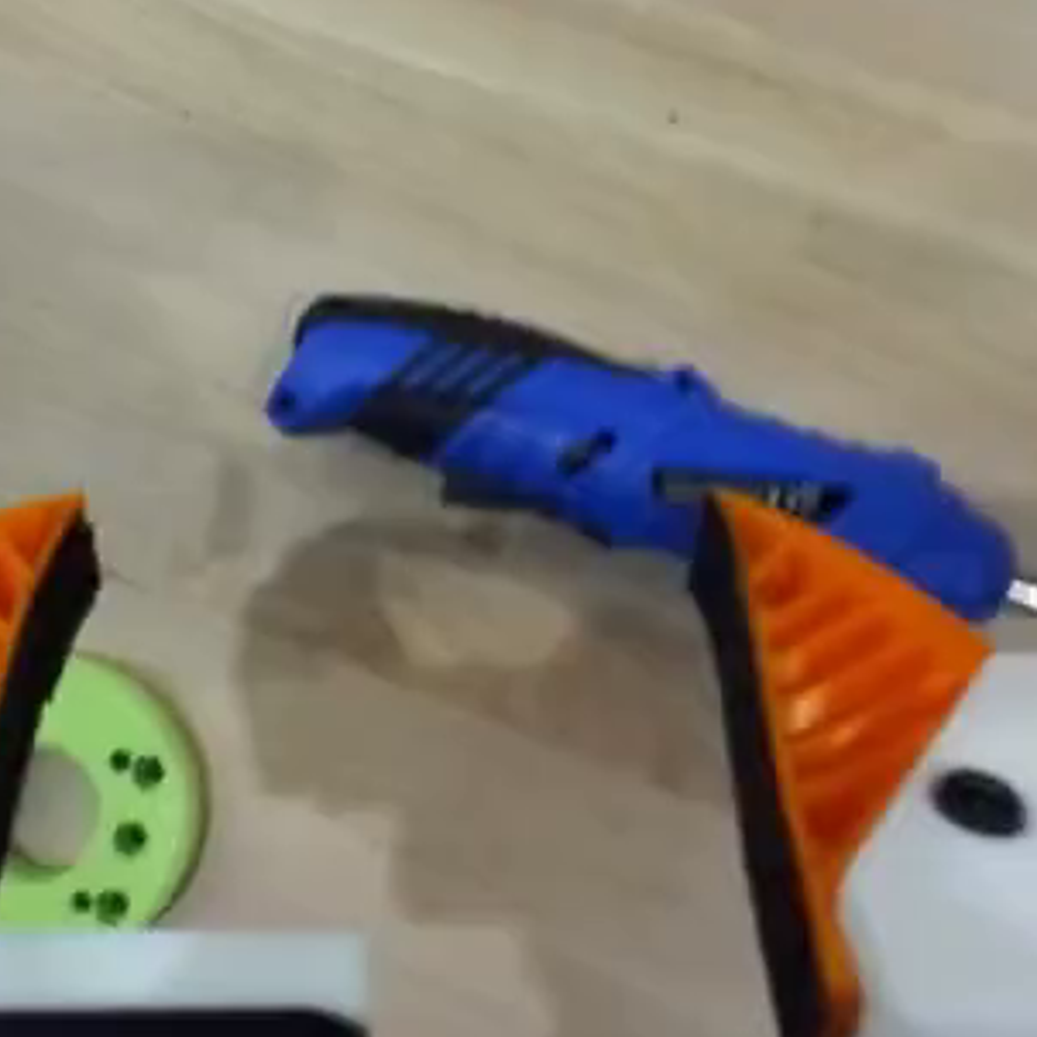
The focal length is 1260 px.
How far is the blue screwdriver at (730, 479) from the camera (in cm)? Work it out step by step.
Actual size ≈ 18.7 cm
Endpoints: (285, 359), (1015, 556)
Size in the image = √((1015 - 285)² + (556 - 359)²) = 756 px
Distance = focal length × actual size / size in the image = 1260 × 18.7 / 756 = 31.2 cm
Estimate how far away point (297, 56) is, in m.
0.404
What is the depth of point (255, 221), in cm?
39.7
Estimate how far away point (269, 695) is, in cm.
37.5
